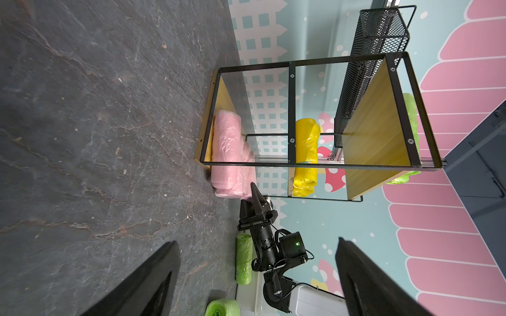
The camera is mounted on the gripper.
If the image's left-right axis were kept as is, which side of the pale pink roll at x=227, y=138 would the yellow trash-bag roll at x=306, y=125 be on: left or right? right
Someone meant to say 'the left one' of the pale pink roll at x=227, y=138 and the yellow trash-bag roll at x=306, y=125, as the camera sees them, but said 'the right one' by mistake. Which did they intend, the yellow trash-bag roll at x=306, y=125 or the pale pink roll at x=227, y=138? the pale pink roll
